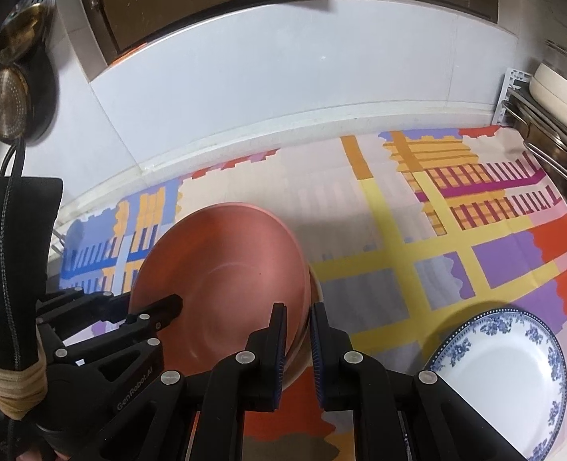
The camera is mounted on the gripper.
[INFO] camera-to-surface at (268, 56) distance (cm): 28.1
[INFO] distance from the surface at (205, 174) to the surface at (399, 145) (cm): 32.3
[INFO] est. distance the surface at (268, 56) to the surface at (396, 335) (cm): 37.6
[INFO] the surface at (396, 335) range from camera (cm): 20.4
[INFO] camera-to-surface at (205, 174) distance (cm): 38.7
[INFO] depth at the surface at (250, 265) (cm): 16.9
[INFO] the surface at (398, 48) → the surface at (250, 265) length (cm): 37.6
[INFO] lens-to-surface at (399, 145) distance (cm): 35.6
